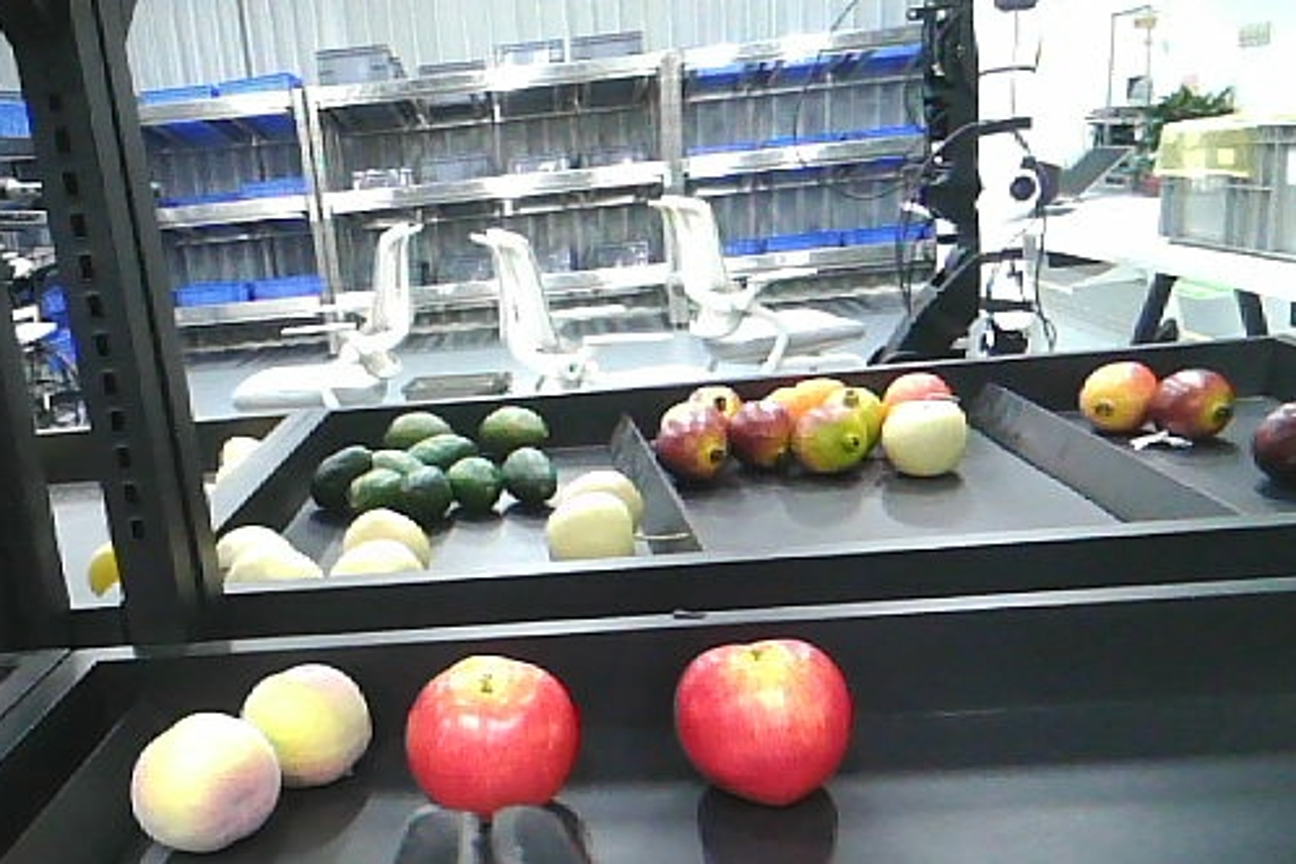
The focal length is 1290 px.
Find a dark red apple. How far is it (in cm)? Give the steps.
Position in the image: (1190, 404)
Endpoints: (1177, 435), (1210, 370)
Span in pixels = sqrt((1210 - 1177)**2 + (435 - 370)**2) = 73 px
True span ~ 7.2 cm
Distance = focal length * true span / span in pixels = 1290 * 7.2 / 73 = 127.2 cm
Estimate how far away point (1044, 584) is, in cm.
90.6
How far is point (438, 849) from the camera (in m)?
0.107
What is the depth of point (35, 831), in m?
0.702
